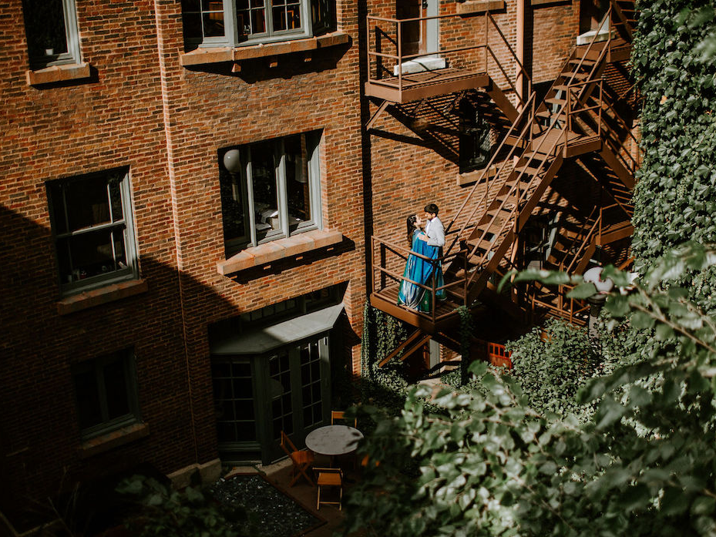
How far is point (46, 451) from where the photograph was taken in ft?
42.2

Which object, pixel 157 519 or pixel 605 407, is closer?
pixel 605 407

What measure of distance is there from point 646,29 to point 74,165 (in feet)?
27.7

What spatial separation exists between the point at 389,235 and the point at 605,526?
39.9ft

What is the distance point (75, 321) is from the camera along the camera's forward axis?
12.6 meters

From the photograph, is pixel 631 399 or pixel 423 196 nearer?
pixel 631 399

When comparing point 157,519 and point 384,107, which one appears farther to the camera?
point 384,107

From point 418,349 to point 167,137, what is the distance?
743 centimetres

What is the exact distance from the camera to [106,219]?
12.8 m

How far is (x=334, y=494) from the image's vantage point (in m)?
14.3

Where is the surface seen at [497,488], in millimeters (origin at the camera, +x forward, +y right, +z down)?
(4978, 846, 1332)

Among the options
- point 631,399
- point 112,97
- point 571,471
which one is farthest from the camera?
point 112,97

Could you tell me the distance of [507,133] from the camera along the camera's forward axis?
16823mm

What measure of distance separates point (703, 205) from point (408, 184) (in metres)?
6.64

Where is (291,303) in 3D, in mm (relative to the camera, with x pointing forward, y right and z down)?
(15527, -1248, 668)

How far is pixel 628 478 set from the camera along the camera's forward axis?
4219 mm

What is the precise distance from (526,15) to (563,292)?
6.44 m

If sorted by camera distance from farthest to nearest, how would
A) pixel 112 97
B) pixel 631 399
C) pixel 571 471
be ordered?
1. pixel 112 97
2. pixel 571 471
3. pixel 631 399

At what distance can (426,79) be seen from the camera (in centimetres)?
1521

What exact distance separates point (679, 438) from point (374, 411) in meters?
1.92

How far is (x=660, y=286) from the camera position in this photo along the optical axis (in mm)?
10684

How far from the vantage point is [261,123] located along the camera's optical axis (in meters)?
13.7

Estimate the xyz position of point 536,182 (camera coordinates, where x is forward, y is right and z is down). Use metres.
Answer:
(16.08, 3.50, -1.67)
